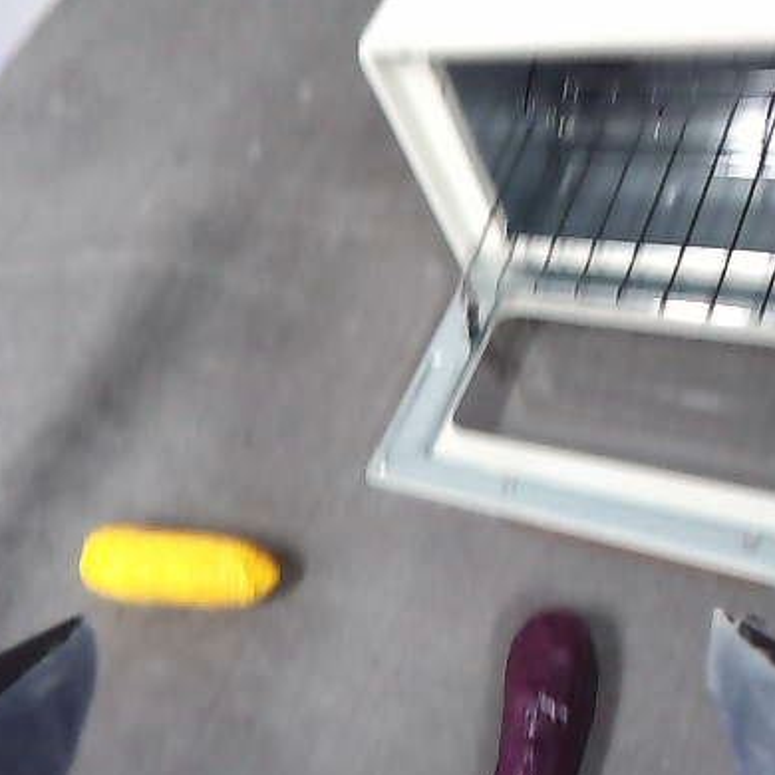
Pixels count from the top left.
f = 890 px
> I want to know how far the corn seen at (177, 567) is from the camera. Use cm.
approx. 50.8 centimeters
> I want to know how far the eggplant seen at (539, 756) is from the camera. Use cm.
approx. 39.7 centimeters
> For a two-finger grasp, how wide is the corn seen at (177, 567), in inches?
approx. 1.8 inches
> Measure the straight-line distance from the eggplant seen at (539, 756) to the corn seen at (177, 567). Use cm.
approx. 23.1 centimeters
